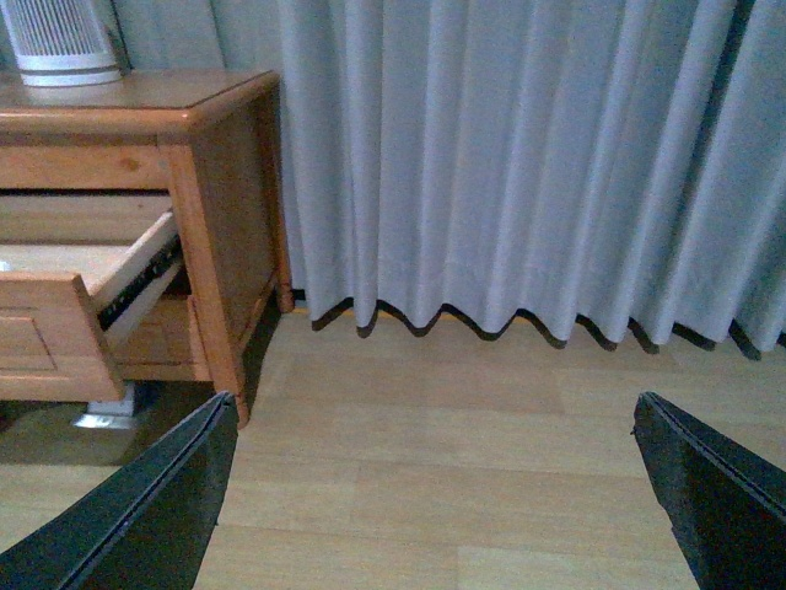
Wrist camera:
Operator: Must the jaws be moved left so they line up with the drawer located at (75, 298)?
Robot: yes
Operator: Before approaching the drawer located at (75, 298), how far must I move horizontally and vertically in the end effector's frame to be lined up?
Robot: left 274 mm; down 131 mm
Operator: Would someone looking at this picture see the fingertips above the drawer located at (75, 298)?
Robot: no
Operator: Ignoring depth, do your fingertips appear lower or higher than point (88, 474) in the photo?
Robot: higher
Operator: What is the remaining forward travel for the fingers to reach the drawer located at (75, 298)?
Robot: 275 mm
